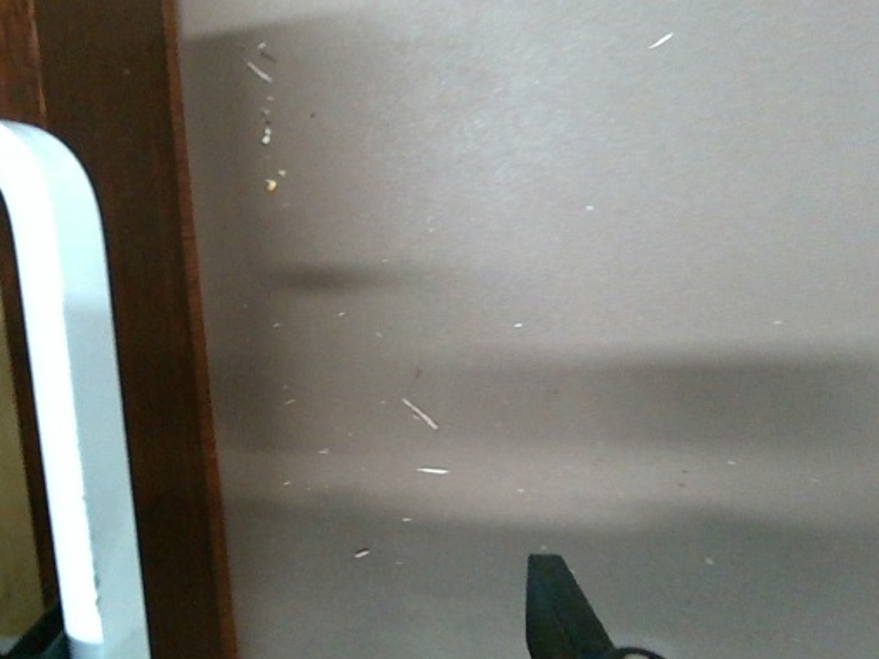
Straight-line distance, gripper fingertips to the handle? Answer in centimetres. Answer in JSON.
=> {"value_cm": 11.1}
